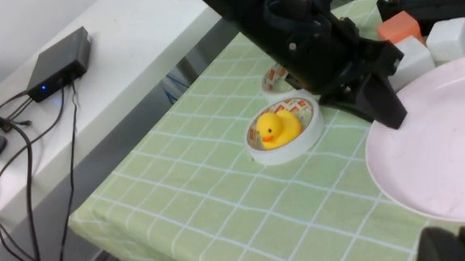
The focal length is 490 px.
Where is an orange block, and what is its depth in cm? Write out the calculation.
Location: (400, 27)
Opposite edges: (377, 27), (420, 27)
Size in pixels = 420 - 377 = 43 px
Real size: about 4.3 cm
Distance = focal length * real size / size in pixels = 490 * 4.3 / 43 = 49.0 cm
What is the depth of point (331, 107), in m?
0.481
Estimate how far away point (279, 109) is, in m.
0.560
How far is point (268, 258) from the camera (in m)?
0.427
